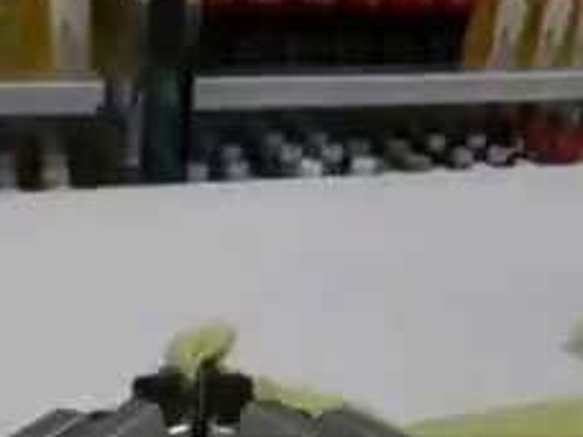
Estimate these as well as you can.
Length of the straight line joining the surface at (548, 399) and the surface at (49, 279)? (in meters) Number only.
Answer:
0.236
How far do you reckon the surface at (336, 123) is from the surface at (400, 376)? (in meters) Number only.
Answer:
1.030
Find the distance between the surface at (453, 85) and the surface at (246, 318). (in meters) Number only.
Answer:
0.865
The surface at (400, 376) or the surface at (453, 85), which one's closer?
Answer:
surface at (400, 376)
